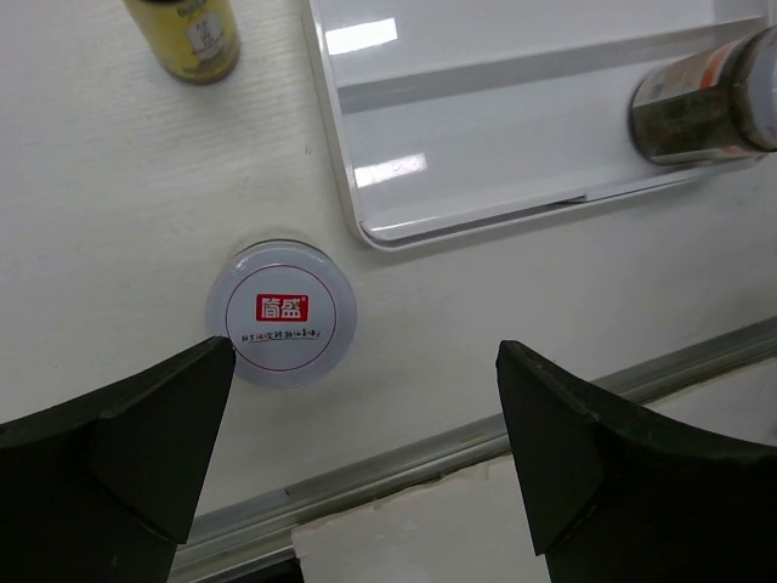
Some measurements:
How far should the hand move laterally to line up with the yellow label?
7.1 cm to the left
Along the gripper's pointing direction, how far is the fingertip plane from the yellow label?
11.8 cm
